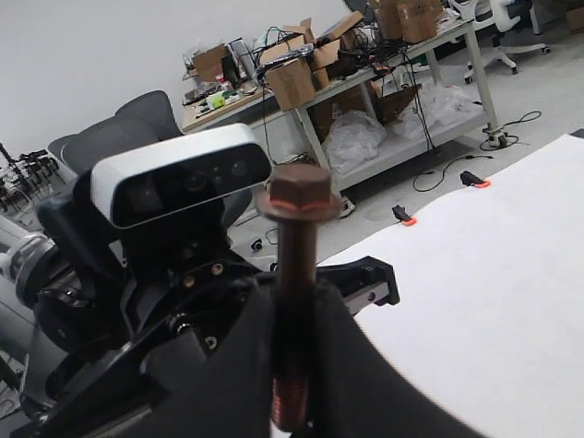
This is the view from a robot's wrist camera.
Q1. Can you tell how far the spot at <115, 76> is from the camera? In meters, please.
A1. The camera is 3.344 m from the spot at <115, 76>.

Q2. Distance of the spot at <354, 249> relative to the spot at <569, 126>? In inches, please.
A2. Around 84.2 in.

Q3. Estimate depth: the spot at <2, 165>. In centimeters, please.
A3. The spot at <2, 165> sits about 342.3 cm away.

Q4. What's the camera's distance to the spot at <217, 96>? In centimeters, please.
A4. The camera is 306.0 cm from the spot at <217, 96>.

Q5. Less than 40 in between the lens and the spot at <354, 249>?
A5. Yes.

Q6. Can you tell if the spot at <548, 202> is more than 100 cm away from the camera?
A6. No.

